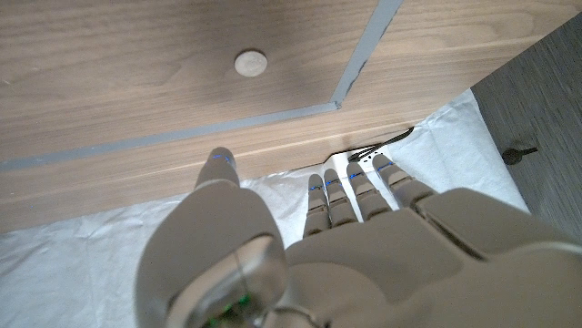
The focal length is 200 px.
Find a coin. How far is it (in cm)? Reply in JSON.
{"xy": [252, 62], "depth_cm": 14.7}
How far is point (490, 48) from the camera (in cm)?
20.9
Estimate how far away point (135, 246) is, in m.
0.43
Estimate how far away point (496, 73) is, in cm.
129.0
